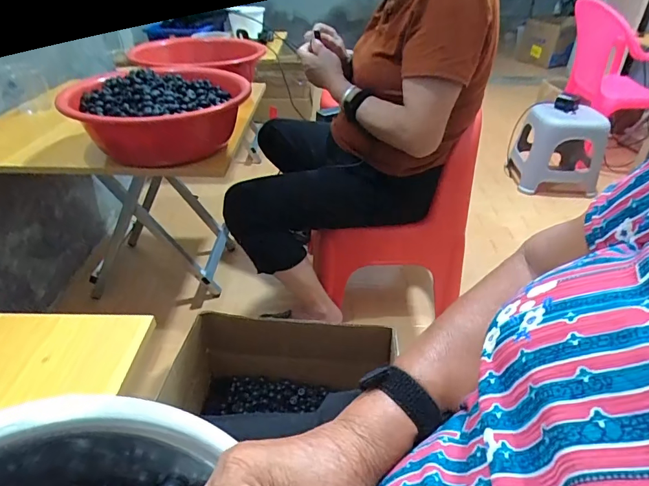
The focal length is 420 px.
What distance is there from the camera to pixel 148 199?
1.209m

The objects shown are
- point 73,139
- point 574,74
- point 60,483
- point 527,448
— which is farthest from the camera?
point 574,74

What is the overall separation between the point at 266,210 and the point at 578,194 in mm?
1415

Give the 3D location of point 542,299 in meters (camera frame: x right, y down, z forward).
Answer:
(0.104, 0.027, 0.199)

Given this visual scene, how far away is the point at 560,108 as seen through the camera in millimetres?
1793

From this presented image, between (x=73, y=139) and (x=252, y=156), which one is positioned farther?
(x=252, y=156)

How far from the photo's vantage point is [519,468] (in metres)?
0.163

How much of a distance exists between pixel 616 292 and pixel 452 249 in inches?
36.71

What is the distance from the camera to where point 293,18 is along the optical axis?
205.7 cm

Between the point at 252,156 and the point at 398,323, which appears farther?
the point at 252,156

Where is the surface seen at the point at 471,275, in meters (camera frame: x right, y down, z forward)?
(0.479, 0.107, 1.361)

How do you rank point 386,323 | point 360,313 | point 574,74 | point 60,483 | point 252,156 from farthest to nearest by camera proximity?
point 574,74
point 252,156
point 360,313
point 386,323
point 60,483

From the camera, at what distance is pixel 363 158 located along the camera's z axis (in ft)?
2.781

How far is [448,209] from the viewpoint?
1.001m

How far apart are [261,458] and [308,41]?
0.755 meters

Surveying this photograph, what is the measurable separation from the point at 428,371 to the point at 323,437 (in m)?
0.083

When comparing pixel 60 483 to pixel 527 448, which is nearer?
pixel 527 448

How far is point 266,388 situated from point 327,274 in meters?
0.319

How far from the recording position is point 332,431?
0.856 feet

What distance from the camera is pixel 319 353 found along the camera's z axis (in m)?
0.801

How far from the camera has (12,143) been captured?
1060 mm

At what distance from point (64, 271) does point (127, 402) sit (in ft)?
3.253

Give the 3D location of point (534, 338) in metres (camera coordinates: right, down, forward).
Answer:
(0.092, 0.042, 0.183)
